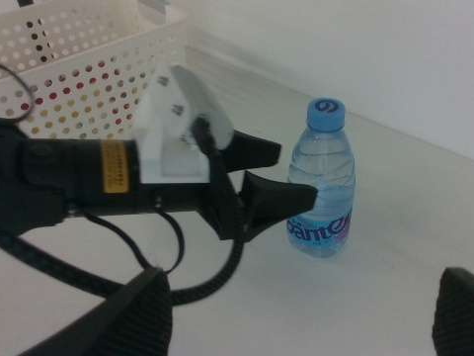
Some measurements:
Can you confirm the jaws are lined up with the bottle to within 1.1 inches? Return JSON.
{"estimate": false}
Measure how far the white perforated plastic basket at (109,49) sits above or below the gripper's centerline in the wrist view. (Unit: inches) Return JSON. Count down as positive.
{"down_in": -1.3}
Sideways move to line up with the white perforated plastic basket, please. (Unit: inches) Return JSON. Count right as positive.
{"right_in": -7.7}
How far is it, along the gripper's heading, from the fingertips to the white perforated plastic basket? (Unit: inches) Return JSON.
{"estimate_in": 15.8}
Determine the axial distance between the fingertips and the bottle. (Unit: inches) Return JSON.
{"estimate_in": 9.6}
